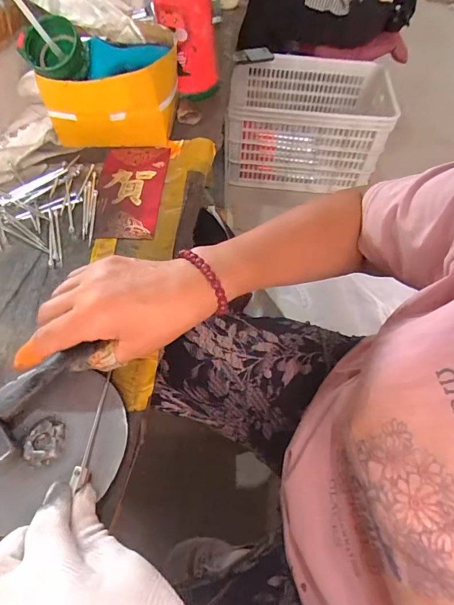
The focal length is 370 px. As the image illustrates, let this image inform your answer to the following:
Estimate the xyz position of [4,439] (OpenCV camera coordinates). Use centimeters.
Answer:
(-16.8, 10.3, 27.8)

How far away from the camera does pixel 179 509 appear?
2.565 ft

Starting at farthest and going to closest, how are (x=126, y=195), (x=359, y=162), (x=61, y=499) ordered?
(x=359, y=162), (x=126, y=195), (x=61, y=499)

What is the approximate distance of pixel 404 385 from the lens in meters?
0.278

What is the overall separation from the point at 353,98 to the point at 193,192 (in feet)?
3.969

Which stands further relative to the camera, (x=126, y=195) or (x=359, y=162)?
(x=359, y=162)

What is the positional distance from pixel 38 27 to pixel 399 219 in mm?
426

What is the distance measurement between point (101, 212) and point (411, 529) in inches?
16.80

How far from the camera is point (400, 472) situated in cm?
27.2

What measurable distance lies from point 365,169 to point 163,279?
1.163 metres

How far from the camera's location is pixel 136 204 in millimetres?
447

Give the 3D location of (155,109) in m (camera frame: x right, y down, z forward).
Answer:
(-0.090, -0.243, 0.461)

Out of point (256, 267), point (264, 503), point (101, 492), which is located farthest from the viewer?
point (264, 503)

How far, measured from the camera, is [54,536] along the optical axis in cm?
21.8

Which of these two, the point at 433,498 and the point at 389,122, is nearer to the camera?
the point at 433,498

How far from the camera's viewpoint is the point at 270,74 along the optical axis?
1.341 meters

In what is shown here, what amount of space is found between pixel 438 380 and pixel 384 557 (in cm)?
14.0

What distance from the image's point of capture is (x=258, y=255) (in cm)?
33.3

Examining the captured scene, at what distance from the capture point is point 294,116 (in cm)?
112.5

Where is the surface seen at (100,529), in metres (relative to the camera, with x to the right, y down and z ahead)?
(-0.085, 0.152, 0.247)

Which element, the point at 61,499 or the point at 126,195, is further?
the point at 126,195

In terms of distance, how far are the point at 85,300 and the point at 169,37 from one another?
42.7cm

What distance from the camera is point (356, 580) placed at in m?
0.325
